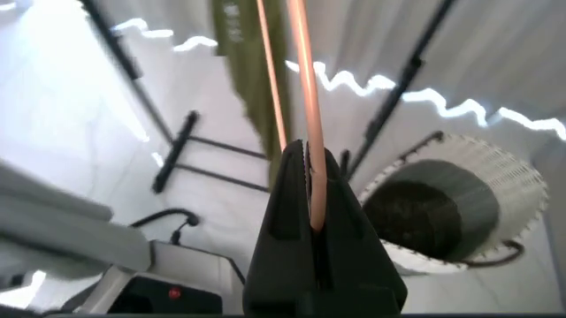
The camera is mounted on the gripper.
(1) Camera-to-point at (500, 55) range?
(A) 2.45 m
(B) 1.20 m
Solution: (B) 1.20 m
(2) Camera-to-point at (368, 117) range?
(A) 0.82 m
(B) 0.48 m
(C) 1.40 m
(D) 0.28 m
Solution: (C) 1.40 m
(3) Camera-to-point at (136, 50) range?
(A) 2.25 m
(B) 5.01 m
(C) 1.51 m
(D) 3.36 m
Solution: (C) 1.51 m
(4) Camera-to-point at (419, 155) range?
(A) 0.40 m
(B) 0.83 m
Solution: (B) 0.83 m
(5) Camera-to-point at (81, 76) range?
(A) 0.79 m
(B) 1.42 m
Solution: (B) 1.42 m
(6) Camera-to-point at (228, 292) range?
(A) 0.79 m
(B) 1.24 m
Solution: (A) 0.79 m
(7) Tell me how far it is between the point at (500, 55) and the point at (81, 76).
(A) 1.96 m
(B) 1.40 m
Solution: (A) 1.96 m
